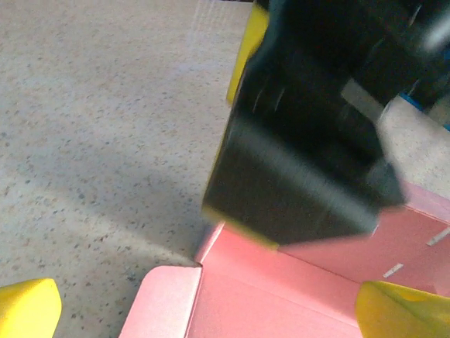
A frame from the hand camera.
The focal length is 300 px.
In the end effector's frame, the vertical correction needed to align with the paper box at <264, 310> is 10 cm down.
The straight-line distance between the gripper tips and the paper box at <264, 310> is 14 cm.
